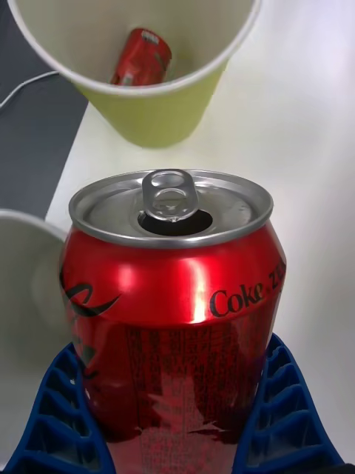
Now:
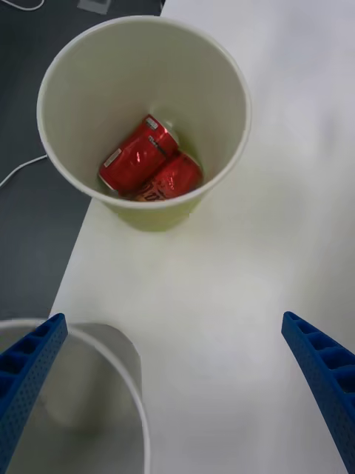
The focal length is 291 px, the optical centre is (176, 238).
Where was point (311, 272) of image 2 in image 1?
[316, 204]
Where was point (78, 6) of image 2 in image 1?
out of view
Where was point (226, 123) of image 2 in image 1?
[235, 4]
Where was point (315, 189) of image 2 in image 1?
[334, 112]
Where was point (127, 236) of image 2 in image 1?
[121, 152]
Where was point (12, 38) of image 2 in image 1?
out of view
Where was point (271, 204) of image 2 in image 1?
[282, 126]
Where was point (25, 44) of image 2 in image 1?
out of view
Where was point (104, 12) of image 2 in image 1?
out of view
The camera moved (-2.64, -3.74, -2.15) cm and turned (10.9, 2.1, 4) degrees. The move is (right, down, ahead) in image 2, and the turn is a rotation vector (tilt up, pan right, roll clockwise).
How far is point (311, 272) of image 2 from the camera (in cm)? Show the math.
In image 1: (316, 204)
Lens distortion: small
Corrected for the turn = (316, 204) rotated by (-10.9, -2.1, -4) degrees = (301, 251)
Parallax in y = 251 - 272 = -21 px
Pixels from centre = 251 - 238 = 13 px
Depth = (focal length × move down - pixels from centre × move ahead) / parallax = (291 × (-3.74) - 13 × (-2.15)) / (-21) = (-1088.34 - (-27.95)) / (-21) = -1060.39 / (-21) = 50.5 cm
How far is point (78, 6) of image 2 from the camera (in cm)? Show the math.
In image 1: out of view, so can't triangulate
Depth ≈ 151.4 cm
